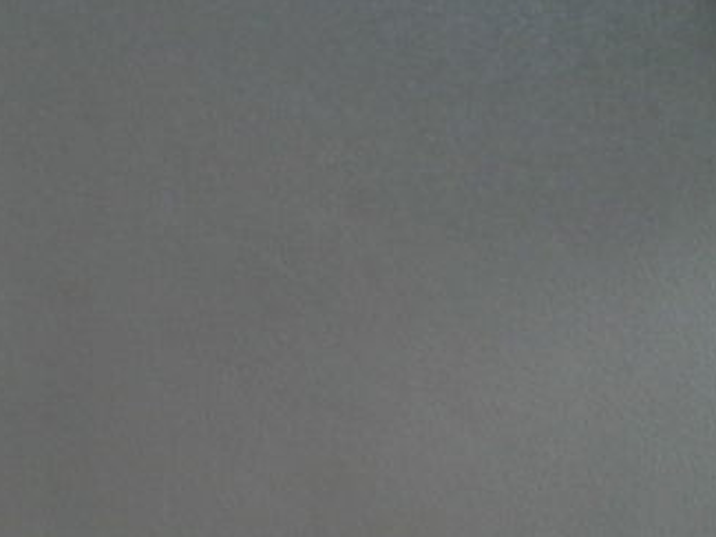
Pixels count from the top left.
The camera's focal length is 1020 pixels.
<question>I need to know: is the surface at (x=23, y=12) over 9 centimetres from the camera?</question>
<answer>yes</answer>
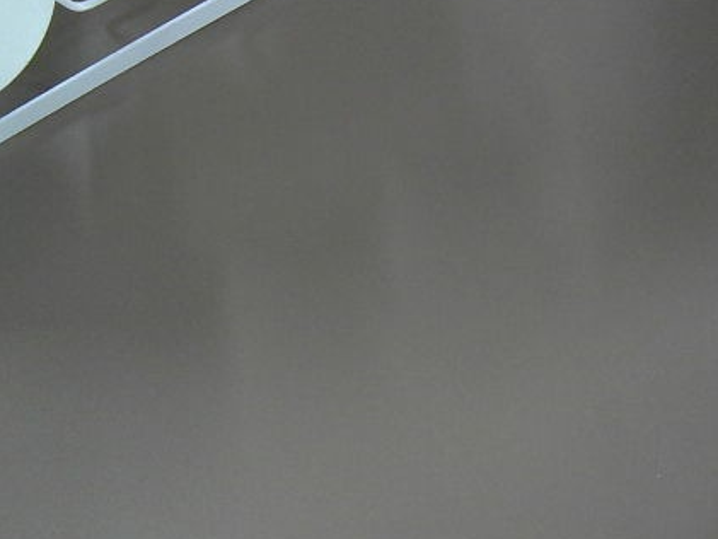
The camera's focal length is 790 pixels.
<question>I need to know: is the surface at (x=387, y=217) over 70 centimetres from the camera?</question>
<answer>no</answer>
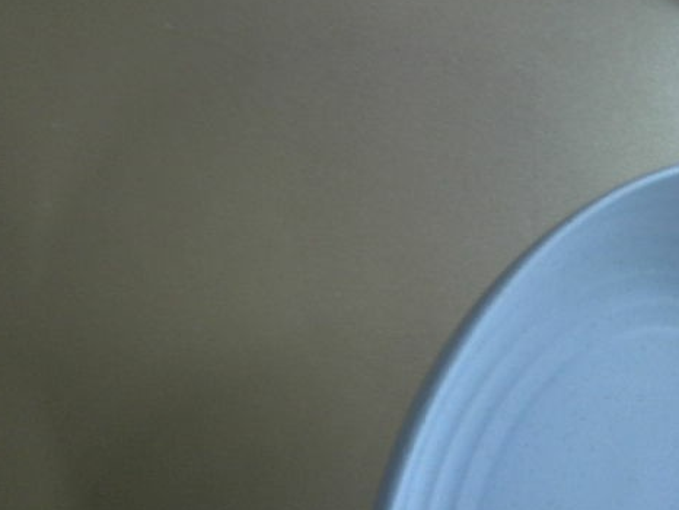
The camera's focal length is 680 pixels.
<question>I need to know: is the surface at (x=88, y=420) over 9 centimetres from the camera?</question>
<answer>yes</answer>
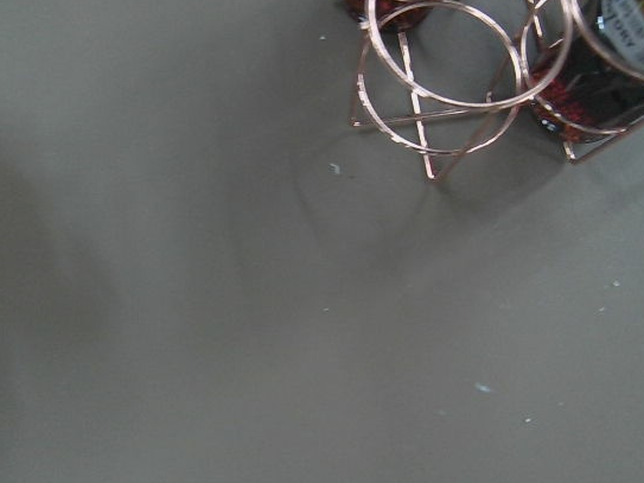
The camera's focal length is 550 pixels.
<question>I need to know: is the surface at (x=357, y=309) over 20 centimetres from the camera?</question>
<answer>yes</answer>
